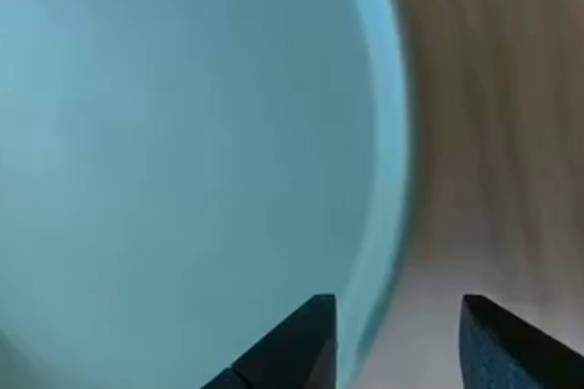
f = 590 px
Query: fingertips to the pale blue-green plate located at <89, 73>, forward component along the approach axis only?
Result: 5.6cm
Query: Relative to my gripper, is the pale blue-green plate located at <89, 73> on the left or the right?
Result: left
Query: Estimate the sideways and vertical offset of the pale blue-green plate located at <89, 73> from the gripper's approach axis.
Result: left: 7.8cm and up: 4.0cm
